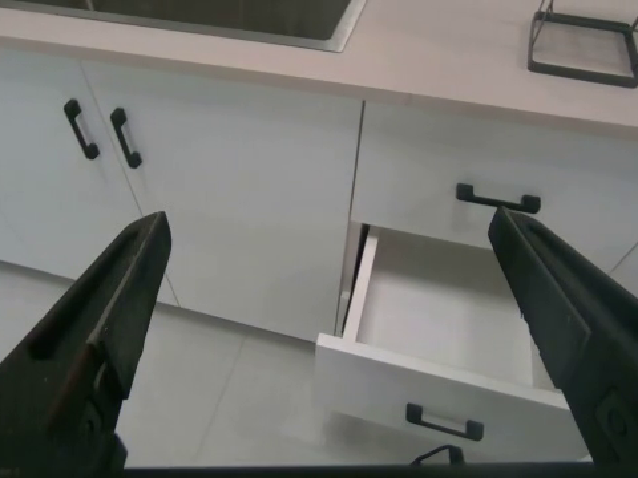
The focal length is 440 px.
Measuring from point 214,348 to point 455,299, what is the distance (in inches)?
24.60

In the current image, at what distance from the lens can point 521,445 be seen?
63.0 cm

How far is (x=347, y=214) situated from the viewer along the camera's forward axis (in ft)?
2.255

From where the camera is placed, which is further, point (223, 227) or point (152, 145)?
point (223, 227)

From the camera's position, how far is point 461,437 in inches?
23.41

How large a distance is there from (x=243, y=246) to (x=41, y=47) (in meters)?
0.432

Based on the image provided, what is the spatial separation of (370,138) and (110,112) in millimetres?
380

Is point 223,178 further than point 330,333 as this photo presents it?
No

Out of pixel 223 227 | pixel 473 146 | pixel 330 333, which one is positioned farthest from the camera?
pixel 330 333

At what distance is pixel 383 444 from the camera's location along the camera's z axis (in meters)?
1.002

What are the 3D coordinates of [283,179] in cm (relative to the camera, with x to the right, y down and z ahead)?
(-5.4, -8.9, 66.1)

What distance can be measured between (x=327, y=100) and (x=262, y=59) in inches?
3.64

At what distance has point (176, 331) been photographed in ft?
3.744

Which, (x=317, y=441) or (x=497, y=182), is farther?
(x=317, y=441)

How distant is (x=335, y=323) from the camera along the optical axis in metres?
0.948

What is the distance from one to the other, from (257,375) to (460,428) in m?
0.584

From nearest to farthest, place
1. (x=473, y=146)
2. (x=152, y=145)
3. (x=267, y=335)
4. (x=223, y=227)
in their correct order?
(x=473, y=146) < (x=152, y=145) < (x=223, y=227) < (x=267, y=335)

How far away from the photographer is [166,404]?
102.4 centimetres

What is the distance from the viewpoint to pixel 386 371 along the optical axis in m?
0.559

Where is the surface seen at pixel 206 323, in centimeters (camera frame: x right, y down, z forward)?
(-30.4, 22.7, 116.3)

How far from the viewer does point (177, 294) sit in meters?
1.024

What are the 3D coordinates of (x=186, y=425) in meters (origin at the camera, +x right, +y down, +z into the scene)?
(-0.309, 0.435, 0.997)

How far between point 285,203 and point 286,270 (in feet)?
0.605
